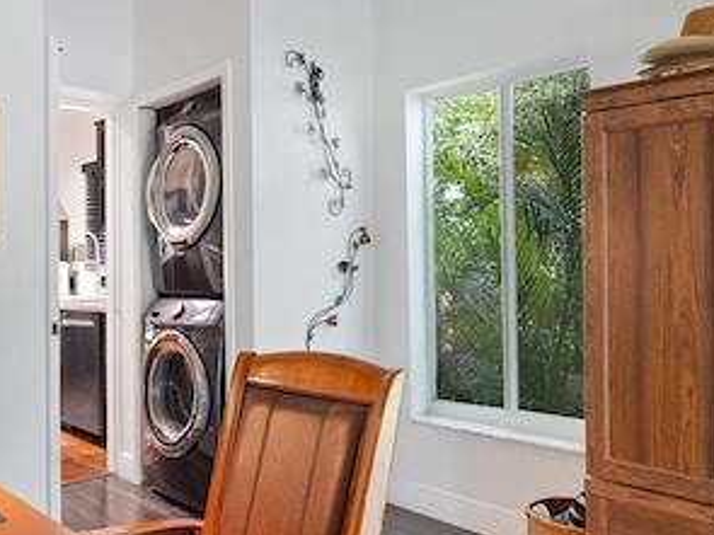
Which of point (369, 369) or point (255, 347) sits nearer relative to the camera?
point (369, 369)

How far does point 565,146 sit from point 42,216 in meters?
2.16

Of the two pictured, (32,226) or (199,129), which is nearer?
(32,226)

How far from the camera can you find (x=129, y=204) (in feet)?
12.0

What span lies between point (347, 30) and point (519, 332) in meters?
1.68

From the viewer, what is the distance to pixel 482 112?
3.40 meters

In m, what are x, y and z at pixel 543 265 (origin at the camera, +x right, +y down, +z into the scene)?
(0.79, -0.01, 3.19)

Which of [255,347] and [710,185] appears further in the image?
[255,347]

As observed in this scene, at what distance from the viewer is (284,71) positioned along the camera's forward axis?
320 cm

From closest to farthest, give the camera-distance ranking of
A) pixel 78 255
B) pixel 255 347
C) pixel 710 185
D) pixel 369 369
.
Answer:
1. pixel 369 369
2. pixel 710 185
3. pixel 255 347
4. pixel 78 255

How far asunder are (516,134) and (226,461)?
233cm

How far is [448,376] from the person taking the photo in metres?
3.55

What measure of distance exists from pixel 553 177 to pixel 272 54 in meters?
1.35

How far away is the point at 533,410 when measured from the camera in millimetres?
3252

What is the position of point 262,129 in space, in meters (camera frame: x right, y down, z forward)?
(-0.44, -0.62, 3.10)

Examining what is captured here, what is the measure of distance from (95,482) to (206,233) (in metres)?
1.55

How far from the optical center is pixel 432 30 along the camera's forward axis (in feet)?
11.1

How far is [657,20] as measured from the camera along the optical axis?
2.80m

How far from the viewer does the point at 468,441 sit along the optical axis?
327 cm

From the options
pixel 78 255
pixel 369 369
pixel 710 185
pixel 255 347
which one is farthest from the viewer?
pixel 78 255

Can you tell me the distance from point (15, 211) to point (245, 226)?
104cm

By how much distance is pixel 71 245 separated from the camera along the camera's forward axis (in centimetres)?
537

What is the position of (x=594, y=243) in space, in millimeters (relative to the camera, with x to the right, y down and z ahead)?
(715, -76, 2291)
